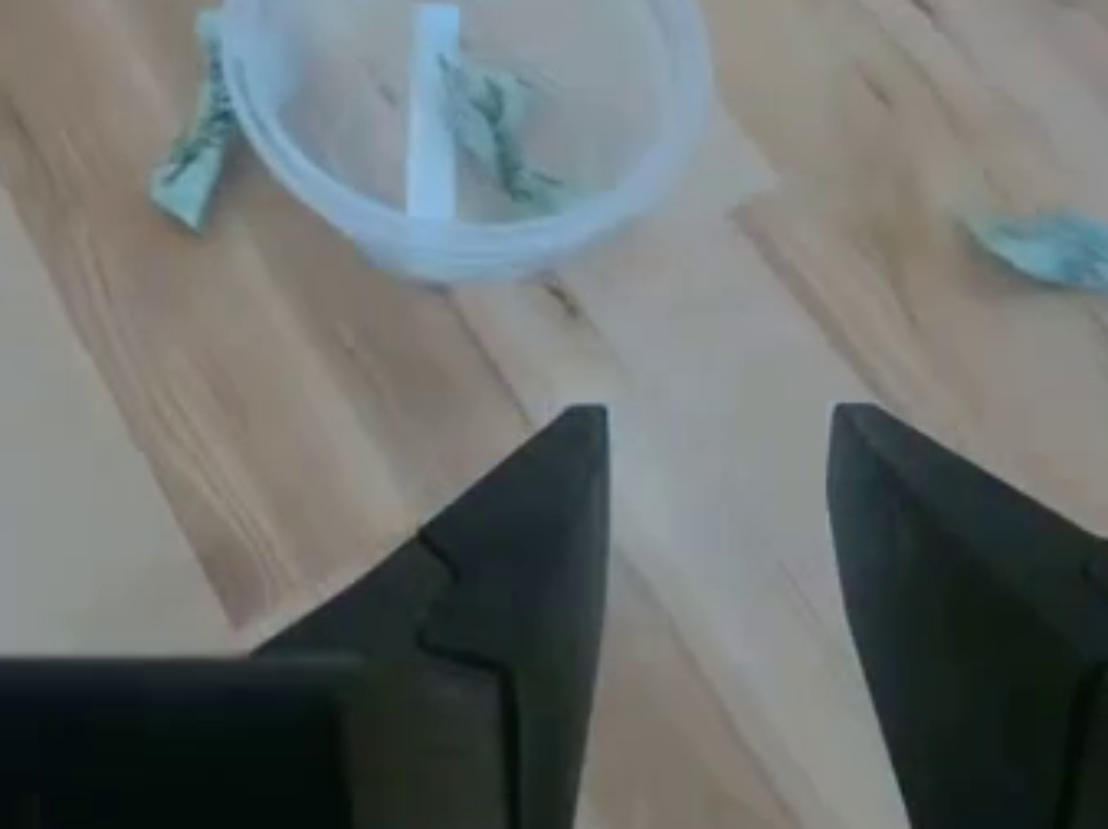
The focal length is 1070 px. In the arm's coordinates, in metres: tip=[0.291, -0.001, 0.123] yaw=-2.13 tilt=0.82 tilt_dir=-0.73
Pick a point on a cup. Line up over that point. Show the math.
Cup: at (460, 60)
Where the gripper would land: (557, 614)
Offset right in the image ≈ -0.030 m
Offset up in the image ≈ 0.139 m
Image right, in the arm's axes = (cos(yaw), sin(yaw)) = (cos(-2.13), sin(-2.13)) = (-0.531, -0.848)
Image up, in the arm's axes = (-sin(yaw), cos(yaw)) = (0.848, -0.531)
Move = offset right × image right + offset up × image up = -0.030 × (-0.531, -0.848) + 0.139 × (0.848, -0.531) = (0.134, -0.048) m
New position = tip + move = (0.291, -0.001) + (0.134, -0.048) = (0.425, -0.049) m
Distance to move = √(0.134² + (-0.048)²) = 0.142 m
Lined up to begin with (within 0.02 m)? 0.142 ≥ 0.02, so no
